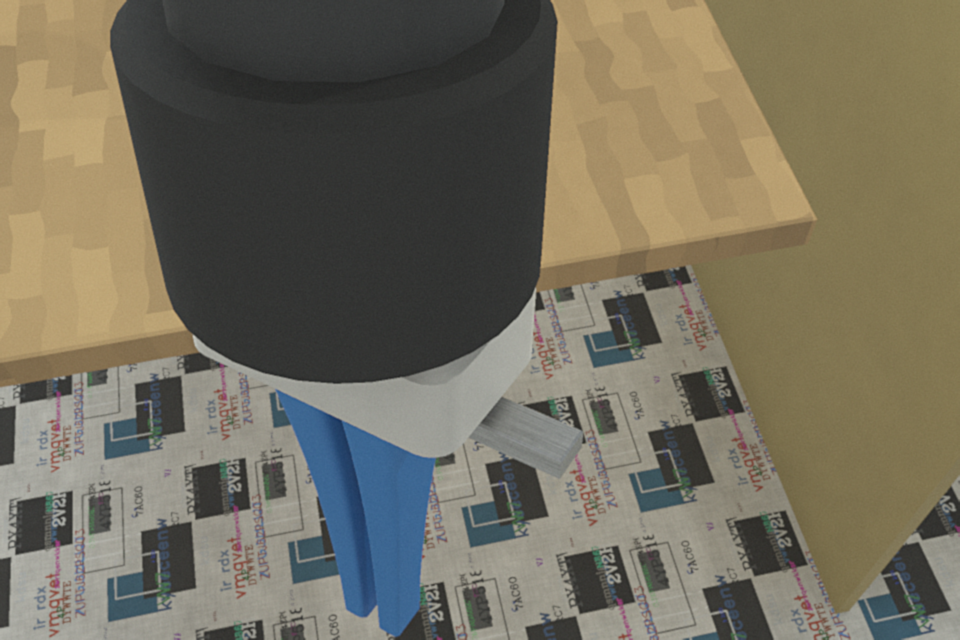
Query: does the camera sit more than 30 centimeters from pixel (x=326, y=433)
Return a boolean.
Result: False
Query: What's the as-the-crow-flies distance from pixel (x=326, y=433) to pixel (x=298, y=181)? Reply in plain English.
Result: It's about 9.2 centimeters.
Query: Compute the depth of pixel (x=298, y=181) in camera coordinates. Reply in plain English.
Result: That's 16.0 centimeters.
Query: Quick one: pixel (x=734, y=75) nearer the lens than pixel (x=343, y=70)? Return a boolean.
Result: False
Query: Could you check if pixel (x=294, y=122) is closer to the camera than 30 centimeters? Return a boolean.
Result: True
